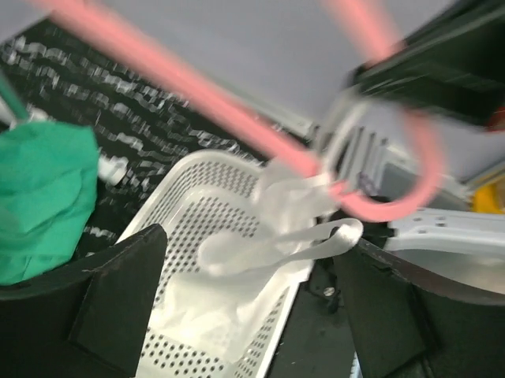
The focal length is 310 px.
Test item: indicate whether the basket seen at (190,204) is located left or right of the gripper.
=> Left
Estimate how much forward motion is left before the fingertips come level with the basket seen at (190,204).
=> 0.251 m
